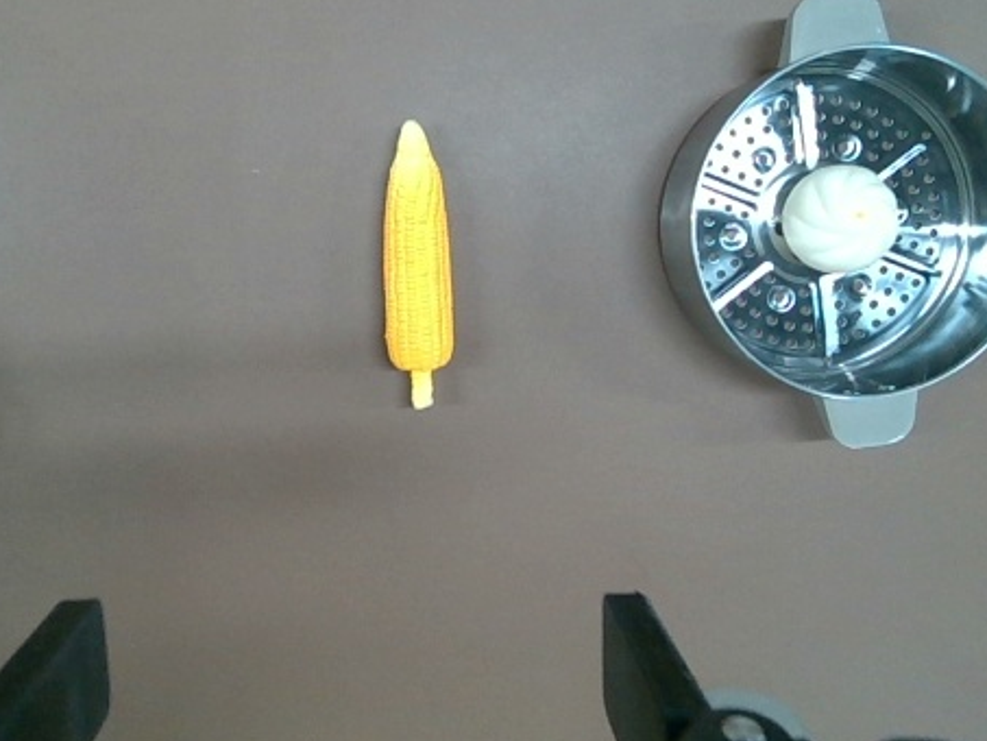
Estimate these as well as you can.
> Should you shift left or right to be lined up with the corn?
Right
> If the hand keeps moving straight where it points, how far until the fingertips are level with the corn?
430 mm
